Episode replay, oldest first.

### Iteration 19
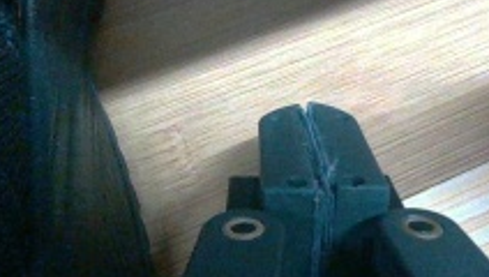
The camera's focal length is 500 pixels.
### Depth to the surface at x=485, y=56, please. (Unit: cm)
Looks like 12.7 centimeters.

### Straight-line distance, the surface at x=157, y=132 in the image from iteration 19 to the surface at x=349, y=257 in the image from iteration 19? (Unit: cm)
Around 6.4 centimeters.


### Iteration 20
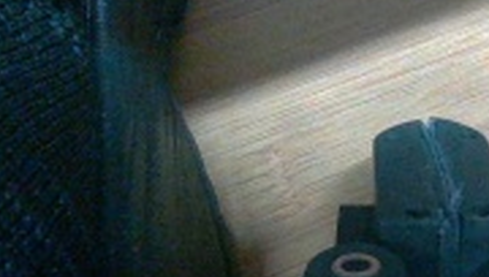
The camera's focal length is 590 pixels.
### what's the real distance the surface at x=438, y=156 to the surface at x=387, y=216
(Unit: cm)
About 1.7 centimeters, straight-line.

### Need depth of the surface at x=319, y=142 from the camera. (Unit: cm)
It's roughly 12.5 centimeters from the lens.

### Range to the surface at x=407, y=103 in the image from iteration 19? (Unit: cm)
Around 12.3 centimeters.

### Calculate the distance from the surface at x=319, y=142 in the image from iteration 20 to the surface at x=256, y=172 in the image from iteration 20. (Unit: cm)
Looks like 1.4 centimeters.

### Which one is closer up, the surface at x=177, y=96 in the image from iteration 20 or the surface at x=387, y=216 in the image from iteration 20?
the surface at x=387, y=216 in the image from iteration 20

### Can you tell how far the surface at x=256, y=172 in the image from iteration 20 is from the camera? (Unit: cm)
It's about 12.5 centimeters away.

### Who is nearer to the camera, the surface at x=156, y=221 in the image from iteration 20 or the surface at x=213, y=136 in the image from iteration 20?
The closer one is the surface at x=156, y=221 in the image from iteration 20.

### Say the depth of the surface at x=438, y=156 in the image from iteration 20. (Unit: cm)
8.5 centimeters, roughly.

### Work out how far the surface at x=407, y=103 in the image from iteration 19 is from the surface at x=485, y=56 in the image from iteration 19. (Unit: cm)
About 2.6 centimeters apart.

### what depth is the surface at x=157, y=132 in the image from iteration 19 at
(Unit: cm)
About 12.6 centimeters.

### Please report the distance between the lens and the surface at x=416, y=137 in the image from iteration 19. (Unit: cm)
The camera is 11.7 centimeters from the surface at x=416, y=137 in the image from iteration 19.

